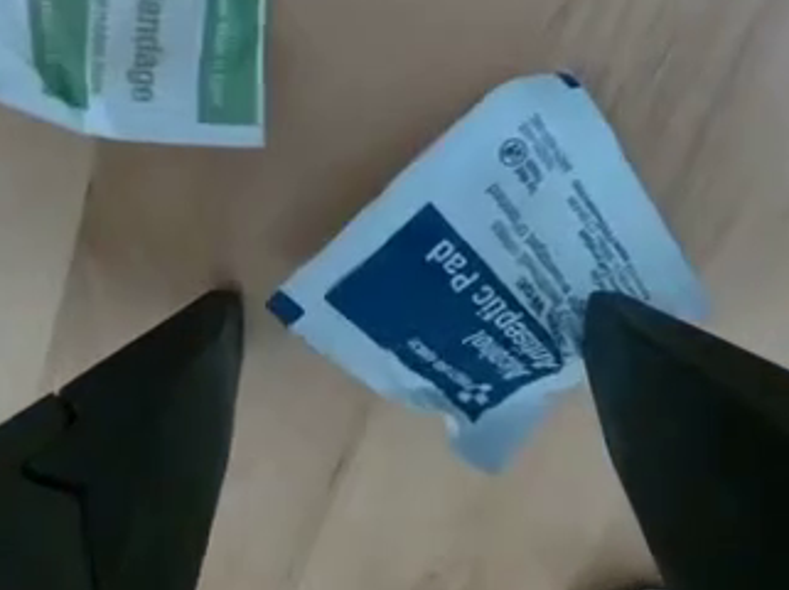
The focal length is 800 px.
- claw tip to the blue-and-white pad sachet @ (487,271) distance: 0.7 in
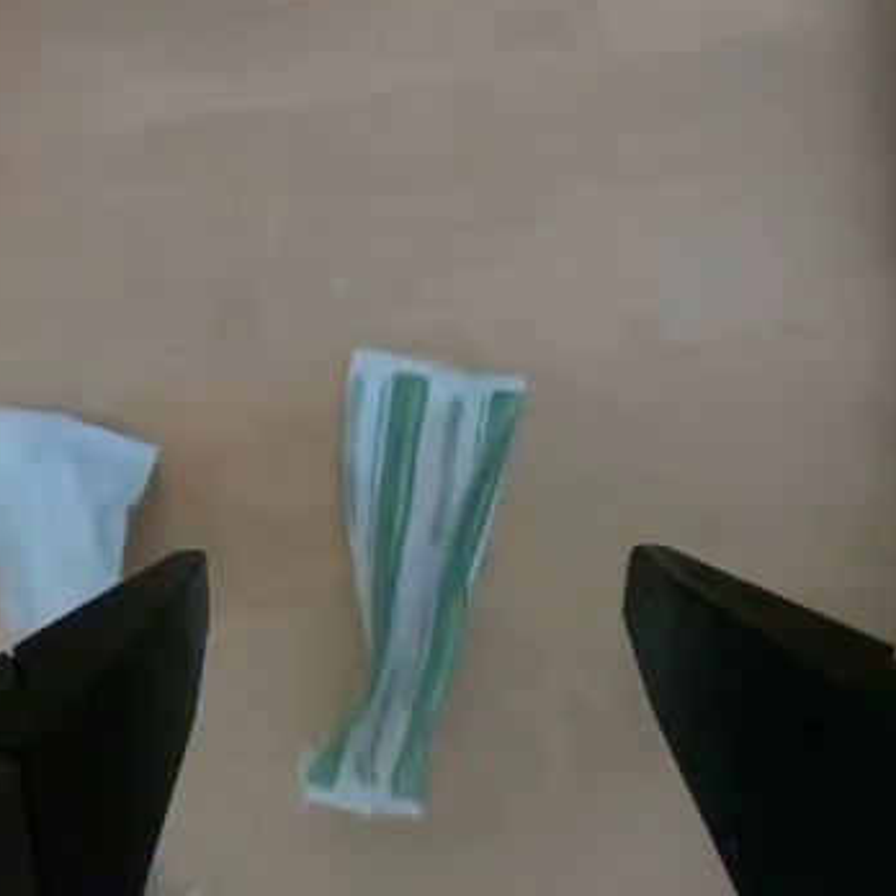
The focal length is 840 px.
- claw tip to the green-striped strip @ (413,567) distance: 2.2 in
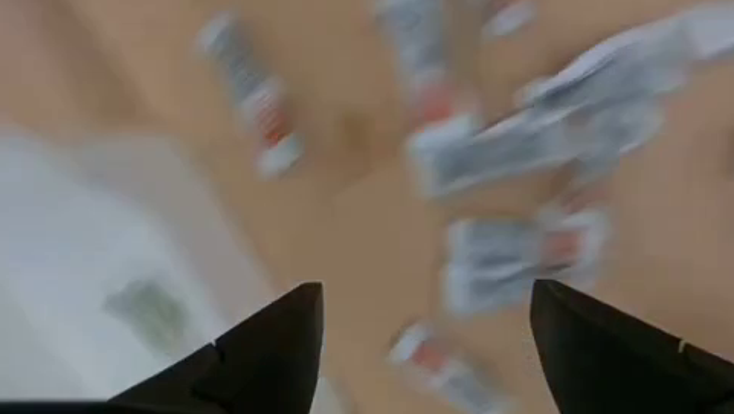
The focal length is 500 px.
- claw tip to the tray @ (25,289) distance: 9.1 in
